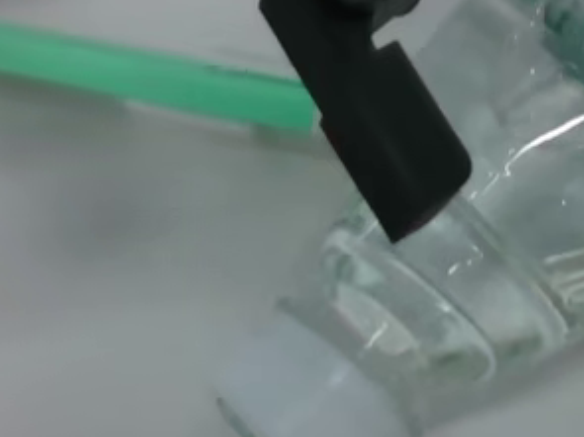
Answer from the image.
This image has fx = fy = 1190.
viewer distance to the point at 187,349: 0.235 metres
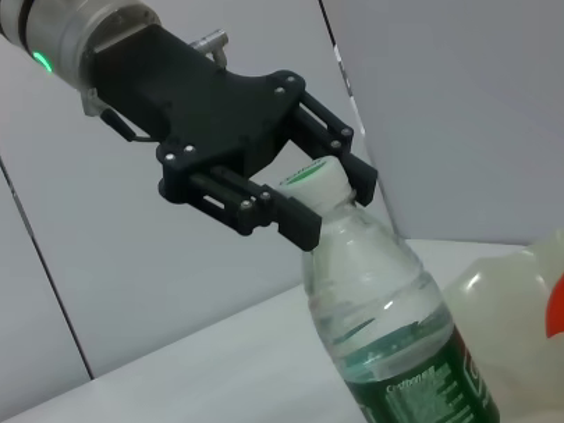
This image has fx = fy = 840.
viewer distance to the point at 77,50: 0.416 metres
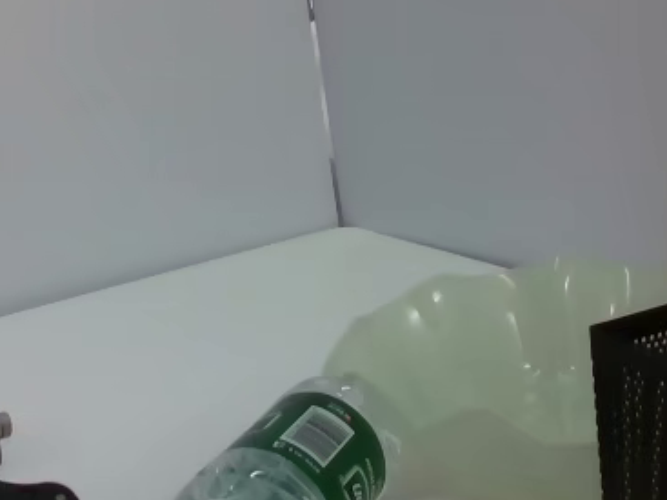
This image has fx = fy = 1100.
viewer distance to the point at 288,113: 0.961 metres
